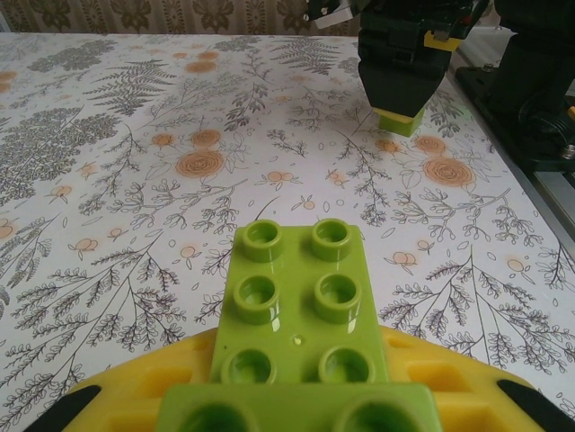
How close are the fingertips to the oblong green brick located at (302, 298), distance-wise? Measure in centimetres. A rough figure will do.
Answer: 3
